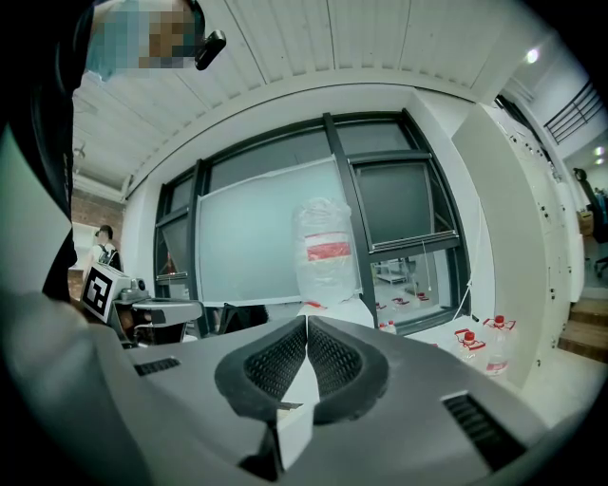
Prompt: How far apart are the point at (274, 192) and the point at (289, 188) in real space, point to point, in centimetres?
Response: It comes to 15.1 cm.

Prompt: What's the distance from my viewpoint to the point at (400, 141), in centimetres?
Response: 121.6 cm.

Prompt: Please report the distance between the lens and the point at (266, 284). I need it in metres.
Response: Somewhere near 1.245 m.

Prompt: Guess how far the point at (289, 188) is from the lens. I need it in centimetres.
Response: Roughly 128.0 cm.

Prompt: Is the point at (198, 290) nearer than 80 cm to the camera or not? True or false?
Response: false

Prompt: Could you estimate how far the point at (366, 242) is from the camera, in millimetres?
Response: Roughly 1044 mm from the viewpoint.

